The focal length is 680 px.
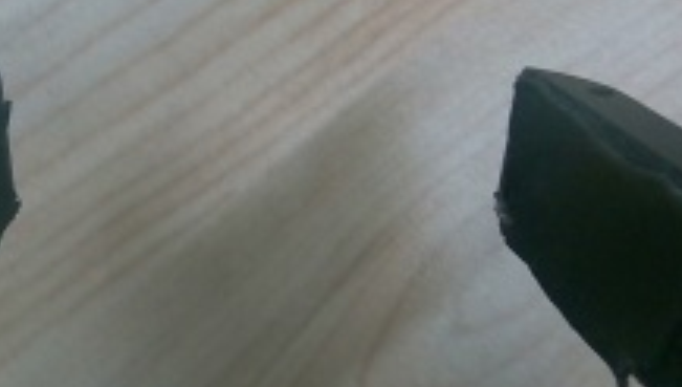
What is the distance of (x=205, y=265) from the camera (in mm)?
125

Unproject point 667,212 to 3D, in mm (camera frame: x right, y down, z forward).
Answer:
(33, 2, 79)

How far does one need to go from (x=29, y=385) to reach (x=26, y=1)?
0.234 feet

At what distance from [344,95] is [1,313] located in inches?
2.96

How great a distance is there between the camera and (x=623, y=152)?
8.6 centimetres

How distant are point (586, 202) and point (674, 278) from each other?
1.5 cm

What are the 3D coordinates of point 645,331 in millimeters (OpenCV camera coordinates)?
(33, 15, 84)

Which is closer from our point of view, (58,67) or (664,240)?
(664,240)

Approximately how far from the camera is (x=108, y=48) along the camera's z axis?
12.1 centimetres

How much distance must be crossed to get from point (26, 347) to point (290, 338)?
1.91 inches

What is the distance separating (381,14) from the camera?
0.131m

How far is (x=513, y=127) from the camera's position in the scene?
106 mm

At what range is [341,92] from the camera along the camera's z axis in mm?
130

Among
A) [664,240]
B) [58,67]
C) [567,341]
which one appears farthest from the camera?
[567,341]

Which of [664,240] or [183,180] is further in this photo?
[183,180]

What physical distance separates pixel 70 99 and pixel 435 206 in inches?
2.80

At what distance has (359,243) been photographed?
0.430 ft

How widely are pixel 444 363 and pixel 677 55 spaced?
74mm

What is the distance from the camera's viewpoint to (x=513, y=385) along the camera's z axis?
0.451 feet

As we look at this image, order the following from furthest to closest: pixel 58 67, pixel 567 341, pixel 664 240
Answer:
1. pixel 567 341
2. pixel 58 67
3. pixel 664 240

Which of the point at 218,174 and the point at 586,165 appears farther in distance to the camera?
the point at 218,174

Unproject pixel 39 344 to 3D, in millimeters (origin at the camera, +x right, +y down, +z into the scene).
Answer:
(-55, 28, 120)

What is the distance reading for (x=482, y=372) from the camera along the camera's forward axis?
13.6 centimetres
